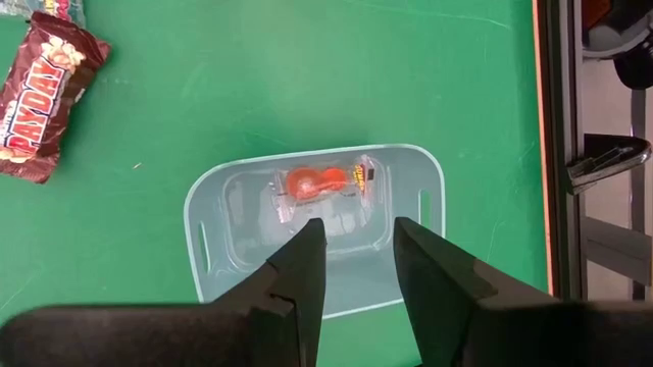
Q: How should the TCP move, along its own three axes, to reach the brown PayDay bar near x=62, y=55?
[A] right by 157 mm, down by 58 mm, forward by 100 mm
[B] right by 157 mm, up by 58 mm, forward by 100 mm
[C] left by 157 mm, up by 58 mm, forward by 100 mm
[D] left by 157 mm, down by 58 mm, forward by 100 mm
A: [C]
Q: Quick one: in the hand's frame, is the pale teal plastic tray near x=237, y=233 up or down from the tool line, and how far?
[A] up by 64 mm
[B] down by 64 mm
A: [B]
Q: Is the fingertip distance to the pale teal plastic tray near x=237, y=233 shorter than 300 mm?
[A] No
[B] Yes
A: [B]
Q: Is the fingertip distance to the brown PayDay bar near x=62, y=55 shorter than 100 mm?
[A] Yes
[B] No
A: [B]
